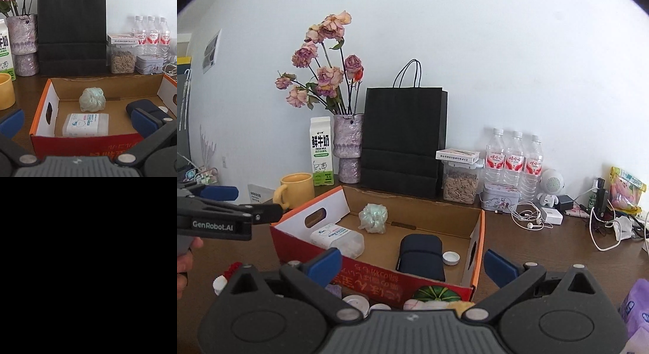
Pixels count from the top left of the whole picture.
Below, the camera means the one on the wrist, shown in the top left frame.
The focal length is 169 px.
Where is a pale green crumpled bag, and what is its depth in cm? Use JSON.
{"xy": [92, 99], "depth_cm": 39.0}
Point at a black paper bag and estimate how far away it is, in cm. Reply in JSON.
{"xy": [72, 33], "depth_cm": 60.6}
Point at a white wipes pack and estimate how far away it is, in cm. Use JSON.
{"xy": [86, 124], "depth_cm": 29.4}
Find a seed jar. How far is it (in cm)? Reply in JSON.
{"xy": [123, 57], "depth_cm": 62.7}
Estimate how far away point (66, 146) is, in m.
0.23
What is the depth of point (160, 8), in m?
0.68
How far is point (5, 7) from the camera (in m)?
0.55
